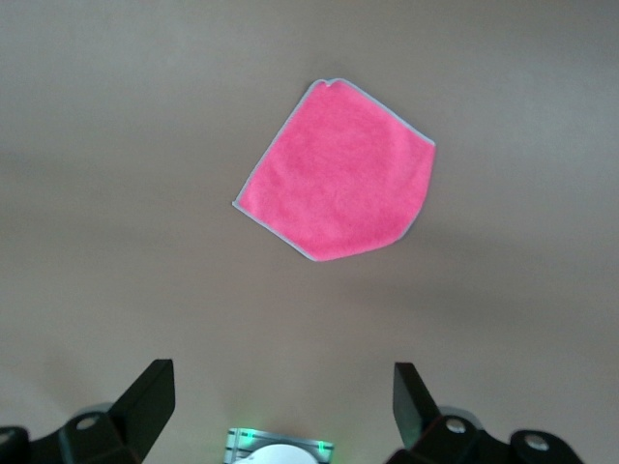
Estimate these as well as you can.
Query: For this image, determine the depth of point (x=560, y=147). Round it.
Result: approx. 53 centimetres
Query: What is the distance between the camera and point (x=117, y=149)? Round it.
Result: approx. 54 centimetres
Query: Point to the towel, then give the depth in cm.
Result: (x=338, y=173), 55 centimetres
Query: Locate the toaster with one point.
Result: The camera can't see the toaster from here.
